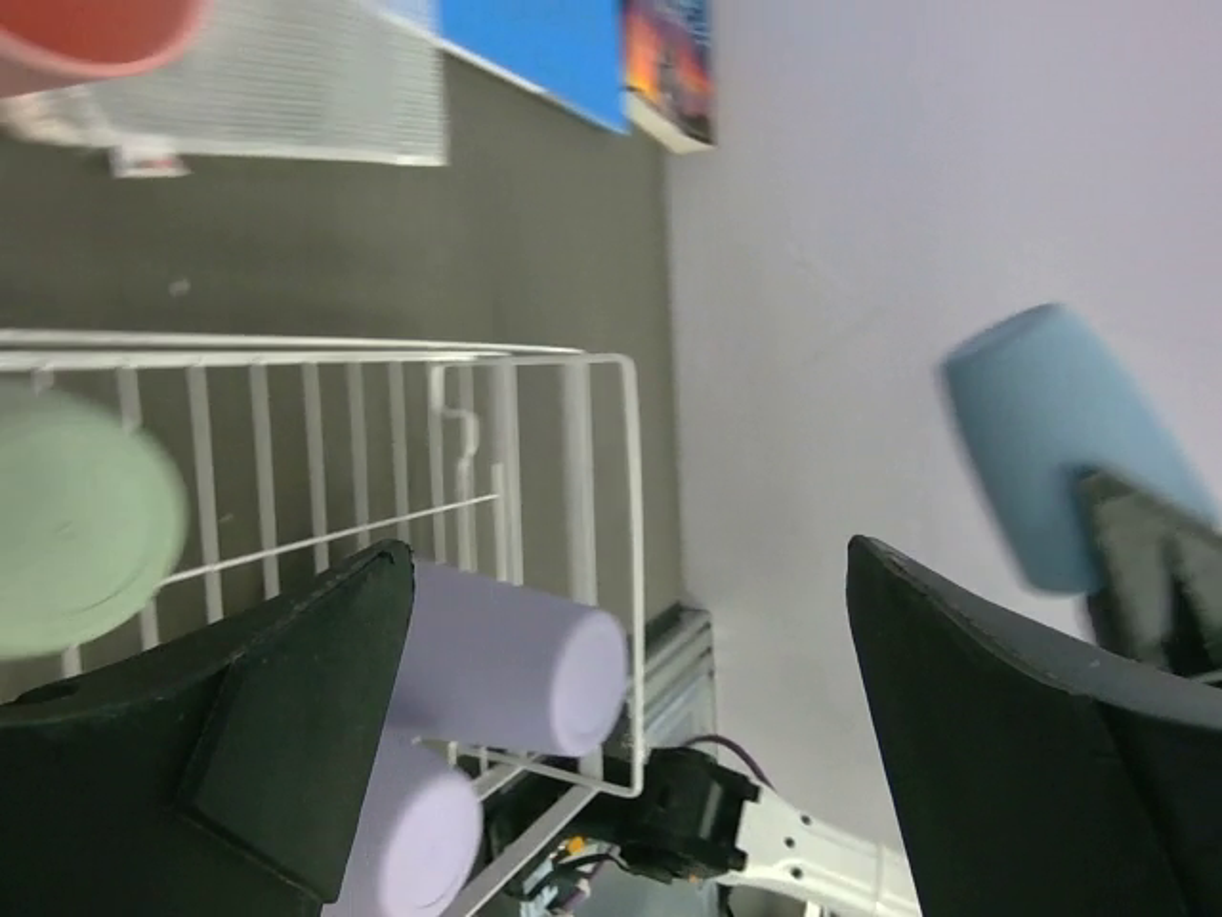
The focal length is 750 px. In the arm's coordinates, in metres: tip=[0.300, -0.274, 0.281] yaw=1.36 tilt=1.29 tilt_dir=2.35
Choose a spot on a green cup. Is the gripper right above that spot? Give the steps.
Green cup: at (77, 520)
Going straight down, the gripper lands at: (7, 536)
Gap right in the picture ~ -0.048 m (as if seen from straight overhead; perspective puts the point's pixel right of the landing spot)
Gap up in the picture ~ 0.007 m
Picture right, in the arm's axes = (cos(yaw), sin(yaw)) = (cos(1.36), sin(1.36)) = (0.209, 0.978)
Picture up, in the arm's axes = (-sin(yaw), cos(yaw)) = (-0.978, 0.209)
Move = gap right * picture right + gap up * picture up = -0.048 * (0.209, 0.978) + 0.007 * (-0.978, 0.209) = (-0.017, -0.045) m
Target = tip + move = (0.300, -0.274) + (-0.017, -0.045) = (0.283, -0.319) m
Distance to move = sqrt((-0.017)**2 + (-0.045)**2) = 0.048 m
Lined up (within 0.02 m)? 0.048 >= 0.02, so no
